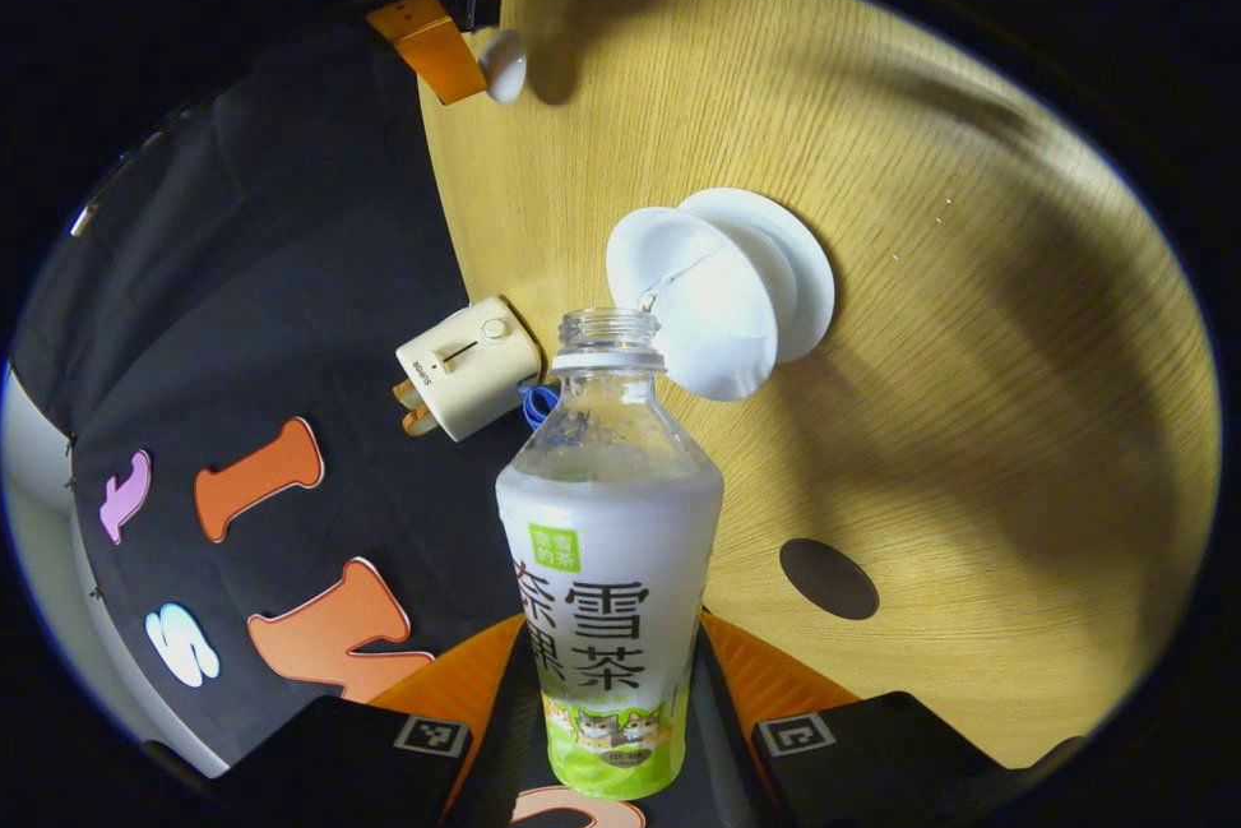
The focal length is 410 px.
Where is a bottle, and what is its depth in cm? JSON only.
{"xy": [611, 481], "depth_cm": 9.0}
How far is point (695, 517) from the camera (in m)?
0.094
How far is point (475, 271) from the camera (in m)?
0.568
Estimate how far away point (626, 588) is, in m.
0.091
